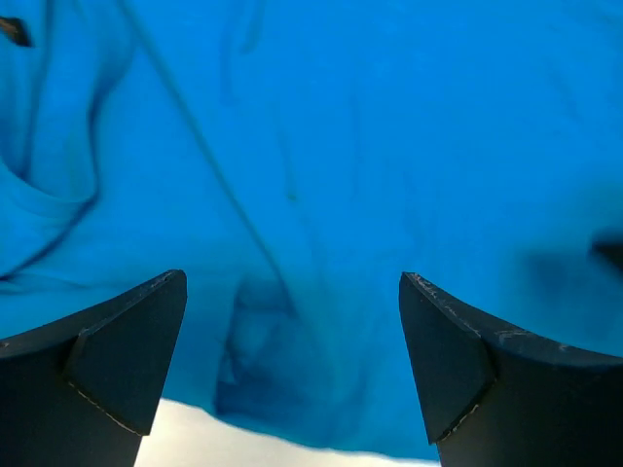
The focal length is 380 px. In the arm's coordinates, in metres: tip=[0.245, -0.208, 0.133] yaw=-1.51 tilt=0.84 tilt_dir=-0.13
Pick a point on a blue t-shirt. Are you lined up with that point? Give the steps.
Blue t-shirt: pixel (293, 153)
Going straight down, the gripper lands at: (262, 250)
Error right in the picture ~ 0.021 m
Error up in the picture ~ 0.067 m
Picture right, in the arm's axes = (cos(yaw), sin(yaw)) = (cos(-1.51), sin(-1.51)) = (0.061, -0.998)
Picture up, in the arm's axes = (-sin(yaw), cos(yaw)) = (0.998, 0.061)
Move = error right * picture right + error up * picture up = 0.021 * (0.061, -0.998) + 0.067 * (0.998, 0.061) = (0.068, -0.017) m
New position = tip + move = (0.245, -0.208) + (0.068, -0.017) = (0.313, -0.225) m
Distance to move = sqrt(0.068**2 + (-0.017)**2) = 0.070 m
Lined up (within 0.02 m)? 0.070 >= 0.02, so no
